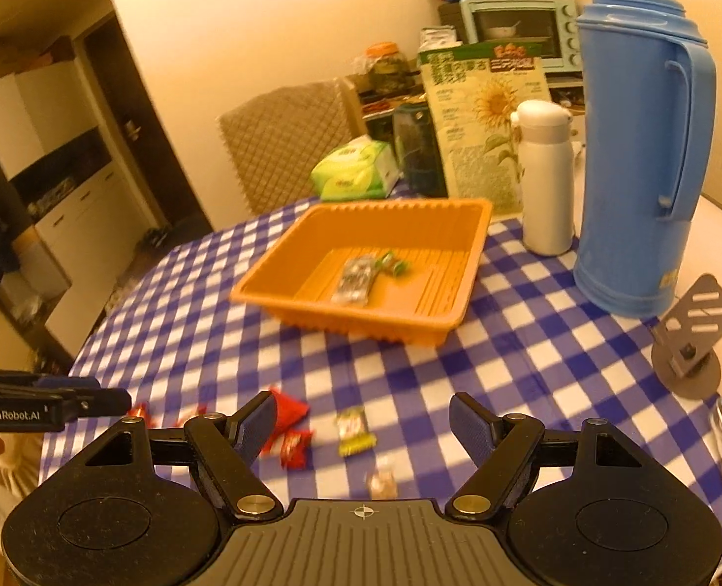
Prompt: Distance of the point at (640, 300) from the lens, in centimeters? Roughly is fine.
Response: Approximately 30 cm

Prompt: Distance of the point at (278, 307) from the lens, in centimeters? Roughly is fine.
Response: Approximately 38 cm

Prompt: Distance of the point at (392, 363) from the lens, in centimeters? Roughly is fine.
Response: Approximately 36 cm

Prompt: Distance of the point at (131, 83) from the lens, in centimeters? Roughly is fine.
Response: Approximately 229 cm

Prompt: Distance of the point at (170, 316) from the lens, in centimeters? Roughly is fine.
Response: Approximately 55 cm

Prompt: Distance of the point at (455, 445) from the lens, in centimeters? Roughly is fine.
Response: Approximately 28 cm

